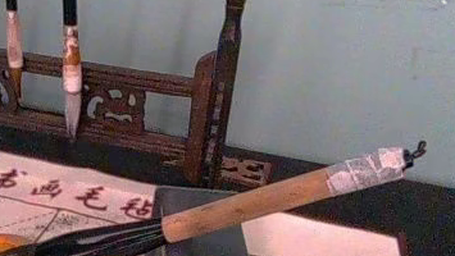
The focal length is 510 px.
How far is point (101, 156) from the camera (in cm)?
42.8
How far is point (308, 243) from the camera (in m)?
0.354
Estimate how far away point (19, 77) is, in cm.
34.2
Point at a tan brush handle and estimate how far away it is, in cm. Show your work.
Location: (339, 183)
Edges: (163, 228), (411, 158)
Size in the image = √((411 − 163)² + (228 − 158)²) = 258 px
Actual size ≈ 11.5 cm
Distance from the camera = focal length × actual size ÷ size in the image = 510 × 11.5 ÷ 258 = 22.7 cm
